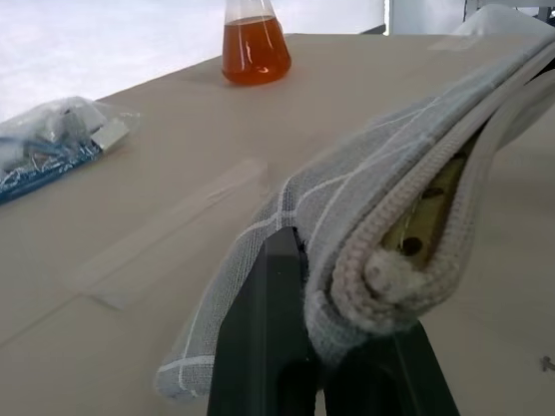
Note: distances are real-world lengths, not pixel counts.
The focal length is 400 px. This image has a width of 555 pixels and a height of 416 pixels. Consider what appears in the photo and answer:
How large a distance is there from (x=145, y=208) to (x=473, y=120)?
0.257m

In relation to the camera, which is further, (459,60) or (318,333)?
(459,60)

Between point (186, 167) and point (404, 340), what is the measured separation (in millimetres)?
306

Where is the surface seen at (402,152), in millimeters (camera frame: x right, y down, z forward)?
(23, -10, 73)

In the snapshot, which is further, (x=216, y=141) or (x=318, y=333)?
(x=216, y=141)

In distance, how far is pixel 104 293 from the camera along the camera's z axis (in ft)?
0.718

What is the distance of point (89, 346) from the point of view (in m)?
0.187

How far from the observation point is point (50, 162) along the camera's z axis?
374mm

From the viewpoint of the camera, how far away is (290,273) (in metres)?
0.069

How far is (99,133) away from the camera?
406 millimetres

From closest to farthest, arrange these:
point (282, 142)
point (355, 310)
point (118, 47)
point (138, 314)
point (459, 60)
point (355, 310) < point (138, 314) < point (282, 142) < point (459, 60) < point (118, 47)

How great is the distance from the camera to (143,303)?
208 millimetres

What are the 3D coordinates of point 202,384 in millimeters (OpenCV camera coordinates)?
(-18, 43, 93)

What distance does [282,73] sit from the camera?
21.55 inches

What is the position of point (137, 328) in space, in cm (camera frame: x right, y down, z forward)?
(-7.0, 6.0, 19.3)

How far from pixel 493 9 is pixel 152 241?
1060 mm

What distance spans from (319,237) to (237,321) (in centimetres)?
2.1

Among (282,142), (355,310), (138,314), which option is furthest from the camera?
(282,142)

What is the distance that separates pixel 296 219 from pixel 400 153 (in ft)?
0.102

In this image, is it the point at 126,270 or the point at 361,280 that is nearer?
the point at 361,280

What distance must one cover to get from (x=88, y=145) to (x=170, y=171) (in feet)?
0.390

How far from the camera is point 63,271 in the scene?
0.242 meters

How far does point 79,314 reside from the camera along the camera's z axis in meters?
0.208
